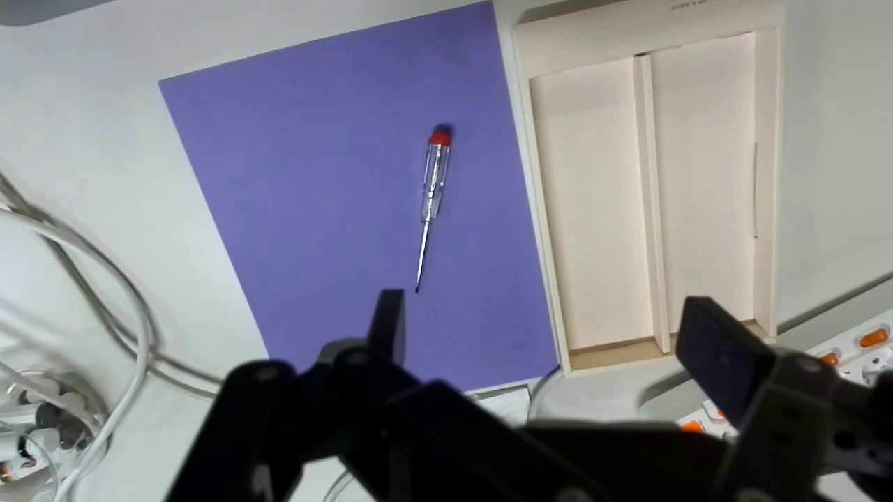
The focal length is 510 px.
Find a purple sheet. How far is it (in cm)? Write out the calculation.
Pixel: (305, 119)
Endpoints: (229, 253), (524, 185)
Size in pixels = √((524 - 229)² + (253 - 185)²) = 303 px
Real size ≈ 25.7 cm
Depth = focal length · real size / size in pixels = 510 · 25.7 / 303 = 43.3 cm
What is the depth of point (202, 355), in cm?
47.7
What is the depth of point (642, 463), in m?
0.087
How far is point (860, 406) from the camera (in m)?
0.111
